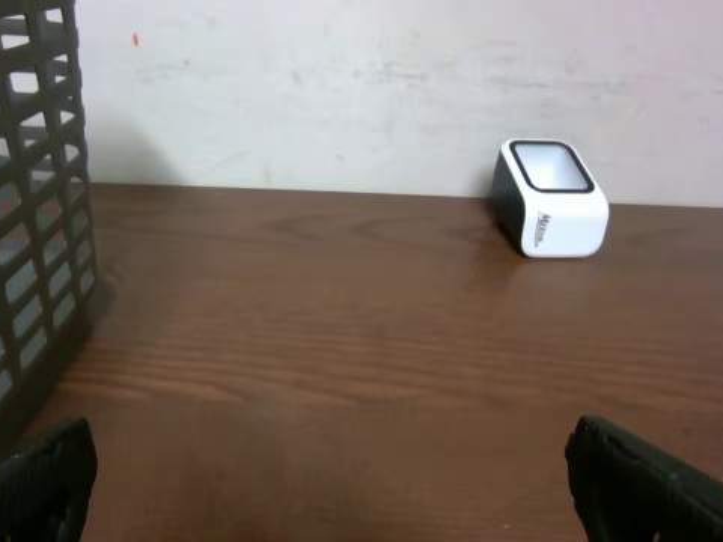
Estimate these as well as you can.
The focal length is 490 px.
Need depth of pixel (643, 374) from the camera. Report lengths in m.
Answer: Its depth is about 0.375 metres.
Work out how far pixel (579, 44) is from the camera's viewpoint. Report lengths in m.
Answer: Estimated at 0.553 metres.
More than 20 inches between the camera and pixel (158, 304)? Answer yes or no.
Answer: No
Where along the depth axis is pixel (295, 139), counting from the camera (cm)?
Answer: 58.2 centimetres, roughly.
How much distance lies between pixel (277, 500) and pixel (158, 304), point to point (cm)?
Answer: About 20.3 centimetres.
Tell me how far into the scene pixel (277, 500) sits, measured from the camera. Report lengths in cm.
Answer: 26.1 centimetres, roughly.
